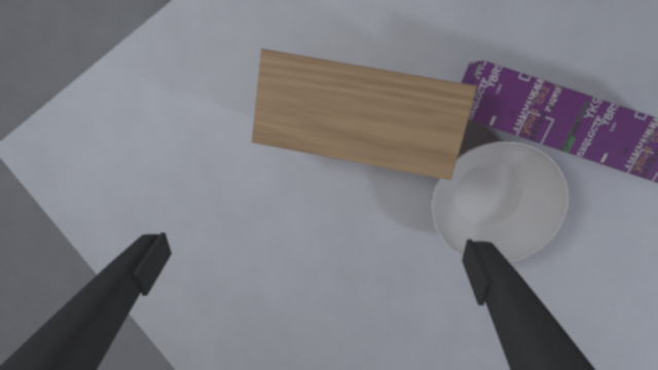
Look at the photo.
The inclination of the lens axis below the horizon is 72°.
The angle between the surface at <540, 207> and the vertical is 46°.
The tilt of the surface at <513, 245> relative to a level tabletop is 54°.
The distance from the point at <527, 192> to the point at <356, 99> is 193 mm.
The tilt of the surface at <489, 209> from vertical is 90°.
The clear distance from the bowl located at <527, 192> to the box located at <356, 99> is 6 mm.
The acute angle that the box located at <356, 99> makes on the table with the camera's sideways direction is 10°.
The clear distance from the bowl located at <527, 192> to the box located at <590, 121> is 4 mm.
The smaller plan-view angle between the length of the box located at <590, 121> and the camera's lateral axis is 18°.
